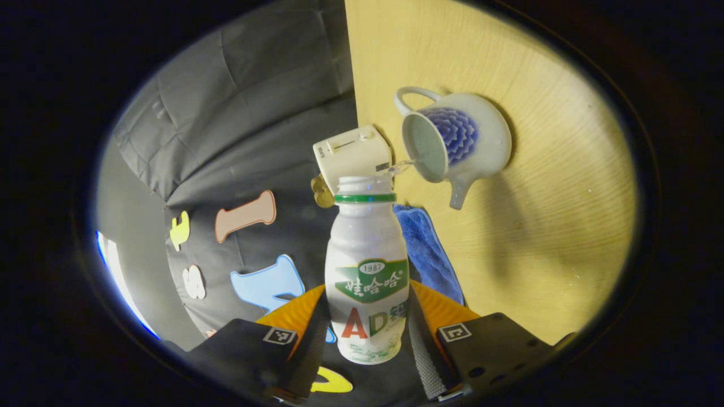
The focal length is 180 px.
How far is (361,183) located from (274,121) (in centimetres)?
62.6

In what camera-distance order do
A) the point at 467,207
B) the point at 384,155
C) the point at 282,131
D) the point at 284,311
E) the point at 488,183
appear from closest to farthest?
the point at 284,311, the point at 488,183, the point at 467,207, the point at 384,155, the point at 282,131

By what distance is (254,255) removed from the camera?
537mm

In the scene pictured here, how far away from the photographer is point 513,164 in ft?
0.375

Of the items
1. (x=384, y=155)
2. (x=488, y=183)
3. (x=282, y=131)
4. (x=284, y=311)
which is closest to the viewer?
(x=284, y=311)

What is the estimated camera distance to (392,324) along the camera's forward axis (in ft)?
0.325

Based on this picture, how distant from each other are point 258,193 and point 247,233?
18.4 centimetres

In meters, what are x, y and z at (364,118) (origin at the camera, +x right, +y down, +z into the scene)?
(0.006, -0.285, 0.457)

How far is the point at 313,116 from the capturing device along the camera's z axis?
1.802 feet

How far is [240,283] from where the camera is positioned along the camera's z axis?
19.72 inches

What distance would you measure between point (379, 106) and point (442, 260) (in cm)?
38.7

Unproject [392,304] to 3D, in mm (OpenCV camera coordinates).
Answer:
(19, 70, 98)

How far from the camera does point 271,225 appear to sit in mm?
568

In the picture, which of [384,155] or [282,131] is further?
[282,131]

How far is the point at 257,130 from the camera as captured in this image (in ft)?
1.738

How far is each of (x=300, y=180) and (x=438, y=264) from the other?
1.768ft

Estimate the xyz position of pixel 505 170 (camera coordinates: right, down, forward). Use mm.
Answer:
(135, -38, 127)

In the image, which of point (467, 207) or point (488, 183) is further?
point (467, 207)

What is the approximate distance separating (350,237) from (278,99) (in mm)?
704

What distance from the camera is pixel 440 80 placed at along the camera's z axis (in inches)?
5.67

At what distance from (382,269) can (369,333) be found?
0.185 feet

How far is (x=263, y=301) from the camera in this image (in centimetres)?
47.6

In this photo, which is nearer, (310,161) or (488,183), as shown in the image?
(488,183)
